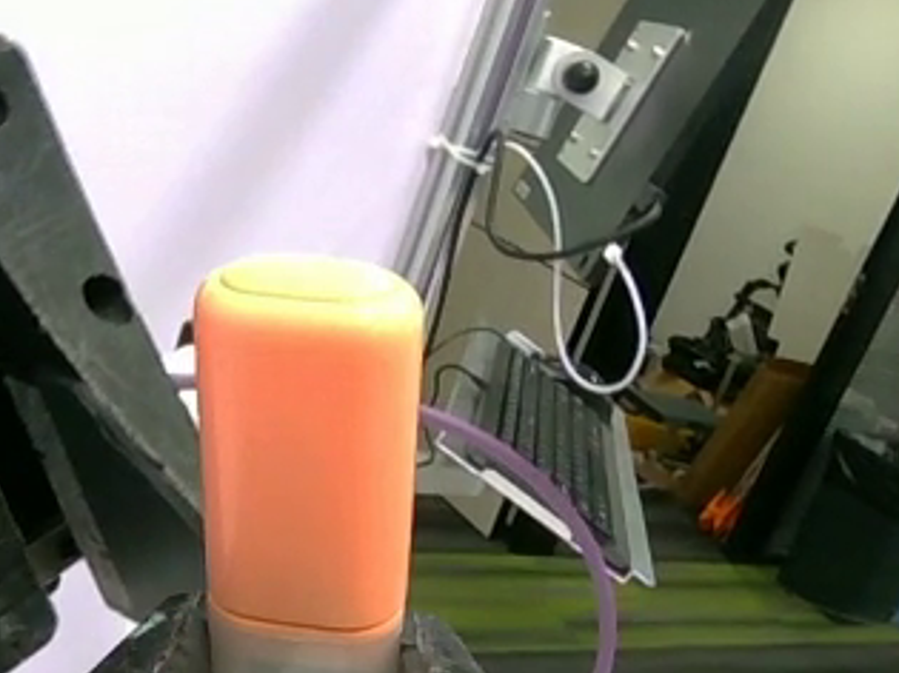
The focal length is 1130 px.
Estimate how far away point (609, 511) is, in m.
0.87
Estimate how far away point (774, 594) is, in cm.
402.5
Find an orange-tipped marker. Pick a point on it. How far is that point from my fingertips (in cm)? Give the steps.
Where the fingertips would meet: at (302, 632), depth ≈ 14.9 cm
Orange-tipped marker: at (306, 340), depth ≈ 11.3 cm
Ahead = object depth - fingertip depth = 11.3 - 14.9 = -3.6 cm
Right of the fingertips ≈ 0.2 cm
Down from the fingertips ≈ -3.3 cm
Total distance = sqrt(ahead^2 + right^2 + down^2) = sqrt((-3.6)^2 + 0.2^2 + (-3.3)^2) = 4.9 cm
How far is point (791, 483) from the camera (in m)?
4.07
